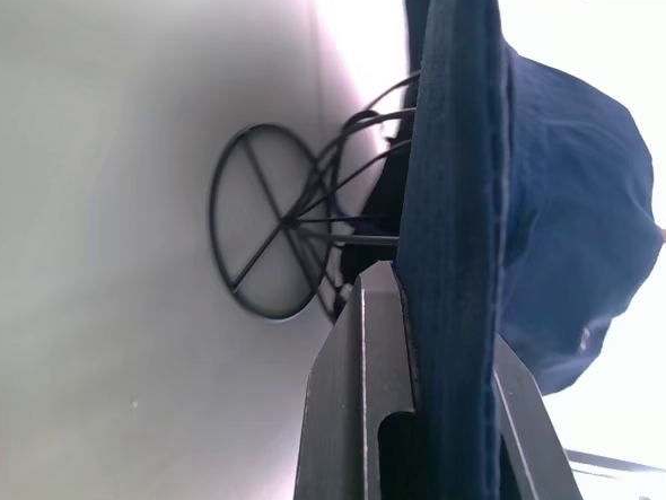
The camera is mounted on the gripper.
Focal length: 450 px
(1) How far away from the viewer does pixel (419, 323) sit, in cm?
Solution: That's 6.8 centimetres.
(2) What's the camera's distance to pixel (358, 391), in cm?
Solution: Its depth is about 6.3 centimetres.
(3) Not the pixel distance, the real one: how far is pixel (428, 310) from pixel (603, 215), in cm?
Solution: They're about 10.8 centimetres apart.
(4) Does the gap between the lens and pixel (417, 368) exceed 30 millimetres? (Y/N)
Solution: Y
